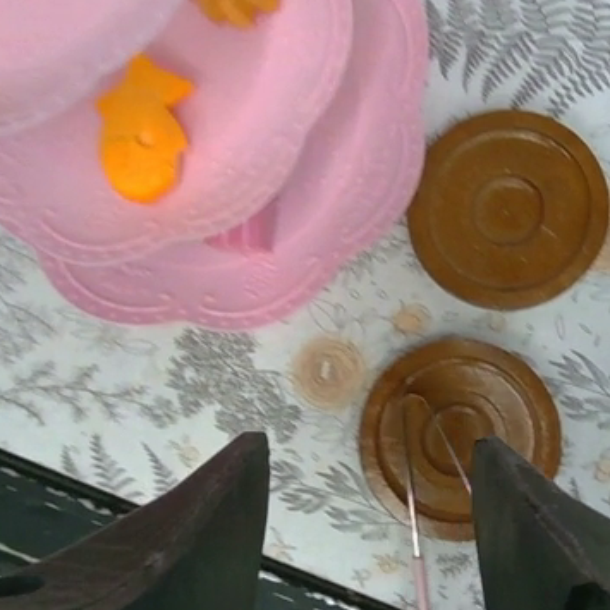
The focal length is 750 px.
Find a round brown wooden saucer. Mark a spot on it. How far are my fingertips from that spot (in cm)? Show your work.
Where the fingertips would meet: at (369, 454), depth ≈ 14.9 cm
Round brown wooden saucer: at (454, 380), depth ≈ 40.5 cm
Forward = object depth − fingertip depth = 40.5 − 14.9 = 25.6 cm
Right of the fingertips ≈ 4.5 cm
Down from the fingertips ≈ -0.9 cm
Distance = √(forward² + right² + down²) = √(25.6² + 4.5² + (-0.9)²) = 26.0 cm
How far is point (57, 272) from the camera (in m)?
0.410
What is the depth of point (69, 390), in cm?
42.8
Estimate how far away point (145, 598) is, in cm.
7.2
